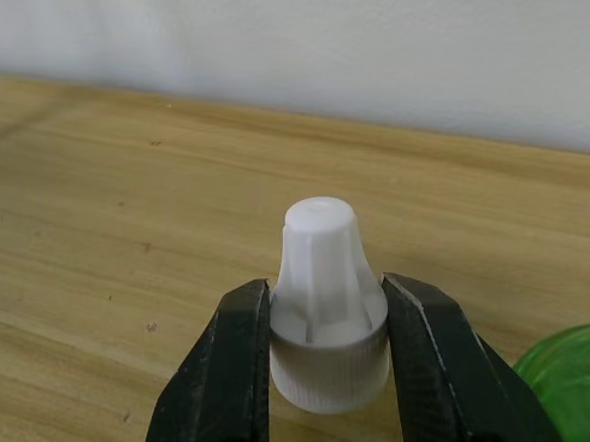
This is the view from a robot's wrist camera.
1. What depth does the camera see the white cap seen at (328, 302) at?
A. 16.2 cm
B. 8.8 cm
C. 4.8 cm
B.
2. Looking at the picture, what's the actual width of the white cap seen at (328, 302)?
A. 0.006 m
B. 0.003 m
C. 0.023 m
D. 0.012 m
C.
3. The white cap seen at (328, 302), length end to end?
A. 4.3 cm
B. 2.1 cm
A.
